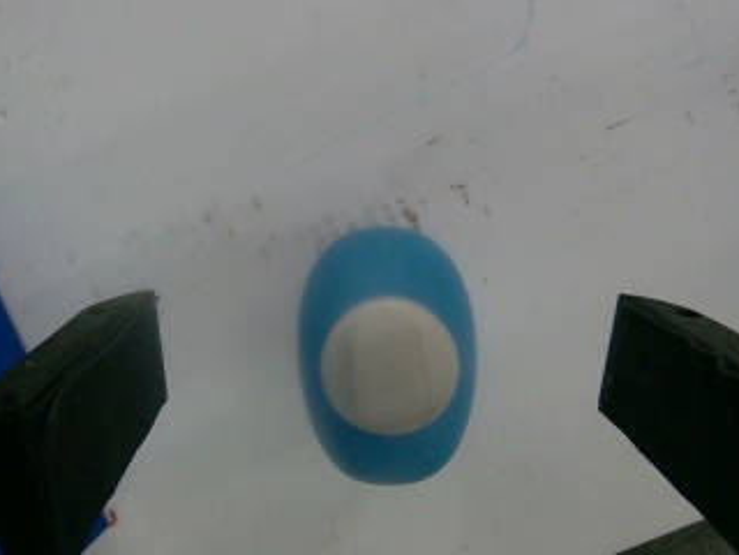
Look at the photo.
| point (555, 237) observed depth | 30.6 cm |
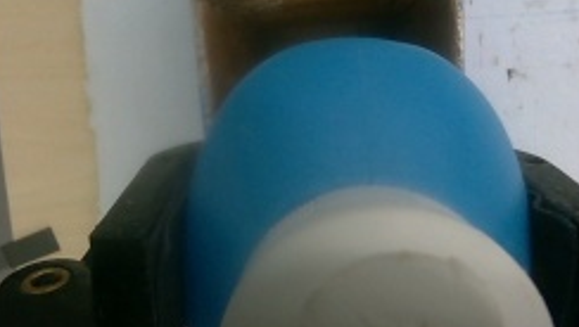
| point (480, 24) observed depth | 35.5 cm |
